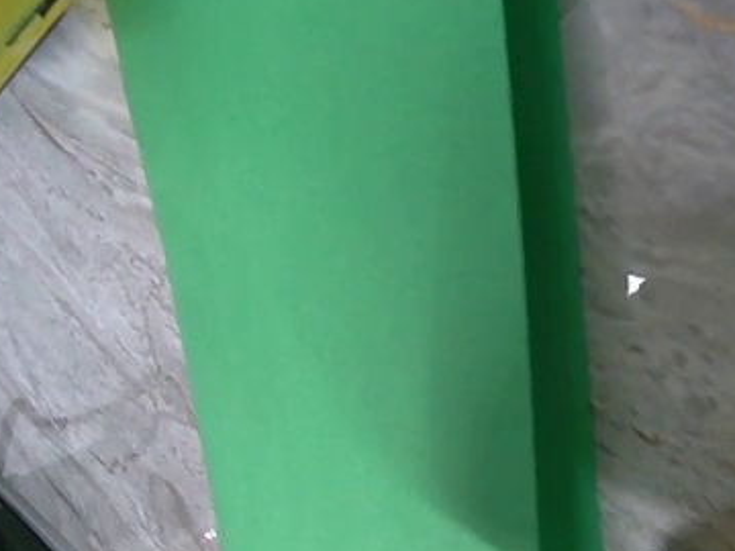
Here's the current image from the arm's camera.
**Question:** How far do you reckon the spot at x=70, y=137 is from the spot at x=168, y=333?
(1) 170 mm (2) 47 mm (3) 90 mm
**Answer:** 2

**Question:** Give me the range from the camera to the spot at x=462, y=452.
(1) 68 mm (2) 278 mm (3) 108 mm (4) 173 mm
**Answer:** 3

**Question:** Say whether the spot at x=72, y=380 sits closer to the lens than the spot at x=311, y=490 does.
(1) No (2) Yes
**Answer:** 1

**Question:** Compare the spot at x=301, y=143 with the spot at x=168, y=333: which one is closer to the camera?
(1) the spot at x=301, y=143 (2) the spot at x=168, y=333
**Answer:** 1

